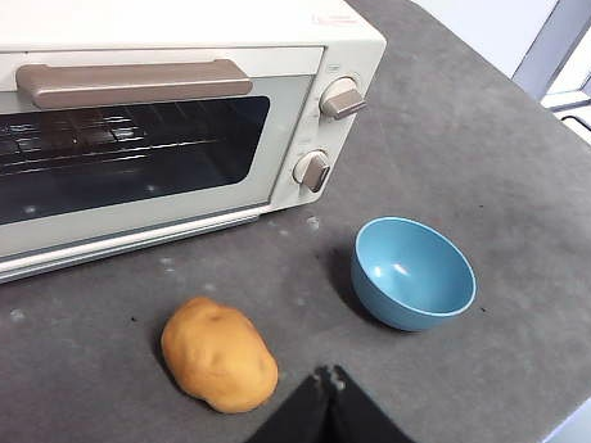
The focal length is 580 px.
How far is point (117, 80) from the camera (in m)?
0.329
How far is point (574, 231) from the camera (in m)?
0.775
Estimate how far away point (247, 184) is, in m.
0.509
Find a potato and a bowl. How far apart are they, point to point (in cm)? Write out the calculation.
Potato: at (219, 356), depth ≈ 39.6 cm
Bowl: at (411, 274), depth ≈ 58.1 cm
Offset in the image plane ≈ 16.7 cm
Depth offset = 58.1 - 39.6 = 18.5 cm
Total distance = sqrt(offset in the image plane^2 + depth offset^2) = sqrt(16.7^2 + 18.5^2) = 24.9 cm
